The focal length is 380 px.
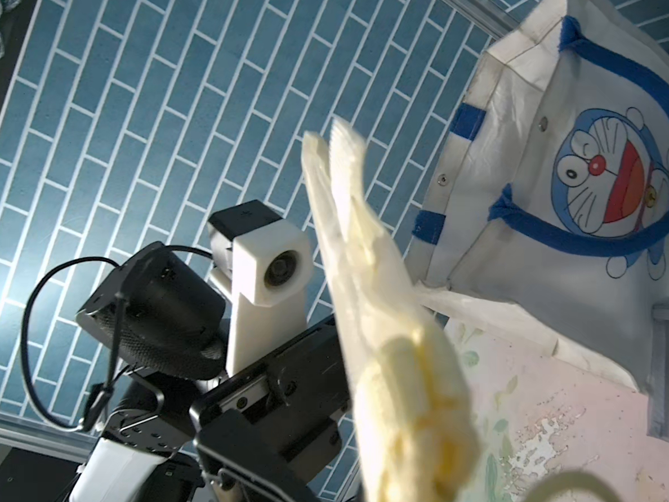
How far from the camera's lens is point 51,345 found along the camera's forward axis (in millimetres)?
741

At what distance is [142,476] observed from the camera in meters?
0.402

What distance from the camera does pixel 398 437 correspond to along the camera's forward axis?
8.7cm

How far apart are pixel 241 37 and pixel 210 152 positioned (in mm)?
183

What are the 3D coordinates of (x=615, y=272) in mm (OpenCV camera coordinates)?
(263, 19, 323)

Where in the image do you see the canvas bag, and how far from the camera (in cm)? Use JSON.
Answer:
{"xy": [570, 180], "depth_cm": 30.8}

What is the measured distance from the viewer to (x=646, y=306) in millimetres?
337

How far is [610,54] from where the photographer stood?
29.3cm

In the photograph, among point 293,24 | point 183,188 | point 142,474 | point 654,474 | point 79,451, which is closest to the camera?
point 654,474

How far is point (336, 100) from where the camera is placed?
2.170 feet

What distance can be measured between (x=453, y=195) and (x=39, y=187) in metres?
0.657

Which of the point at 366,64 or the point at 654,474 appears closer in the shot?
the point at 654,474

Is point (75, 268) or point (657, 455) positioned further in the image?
point (75, 268)

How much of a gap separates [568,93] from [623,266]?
15.8 centimetres

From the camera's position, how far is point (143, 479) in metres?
0.409

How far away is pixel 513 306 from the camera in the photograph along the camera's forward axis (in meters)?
0.315

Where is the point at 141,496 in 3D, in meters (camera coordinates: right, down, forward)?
(-0.204, 0.246, 0.453)

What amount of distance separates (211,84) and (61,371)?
1.773ft
